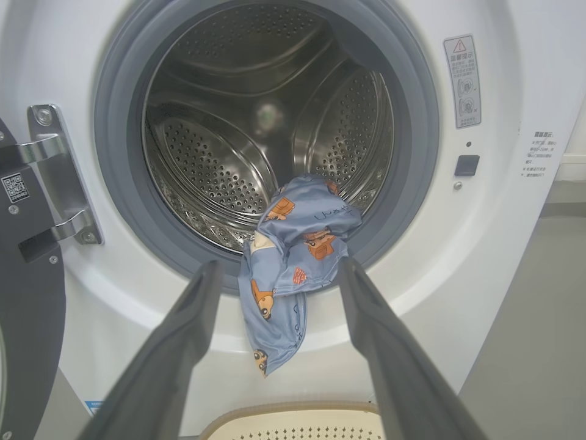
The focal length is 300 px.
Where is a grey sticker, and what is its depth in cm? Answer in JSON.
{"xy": [460, 47], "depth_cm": 25.9}
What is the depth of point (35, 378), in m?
0.261
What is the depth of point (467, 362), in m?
0.456
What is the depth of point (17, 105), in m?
0.249
